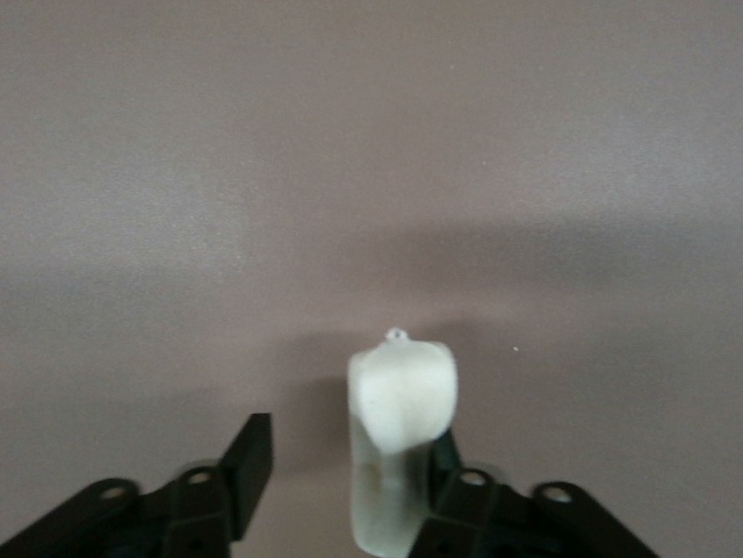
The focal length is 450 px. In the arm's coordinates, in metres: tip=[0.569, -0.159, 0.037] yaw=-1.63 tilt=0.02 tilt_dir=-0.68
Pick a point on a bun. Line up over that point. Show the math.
Bun: pixel (397, 446)
Where the gripper would land: (346, 454)
Offset right in the image ≈ 0.017 m
Offset up in the image ≈ 0.016 m
Image right, in the arm's axes = (cos(yaw), sin(yaw)) = (cos(-1.63), sin(-1.63)) = (-0.059, -0.998)
Image up, in the arm's axes = (-sin(yaw), cos(yaw)) = (0.998, -0.059)
Move = offset right * image right + offset up * image up = 0.017 * (-0.059, -0.998) + 0.016 * (0.998, -0.059) = (0.015, -0.018) m
New position = tip + move = (0.569, -0.159) + (0.015, -0.018) = (0.584, -0.177) m
Distance to move = sqrt(0.015^2 + (-0.018)^2) = 0.023 m
Lined up before moving (within 0.02 m)? 0.023 >= 0.02, so no
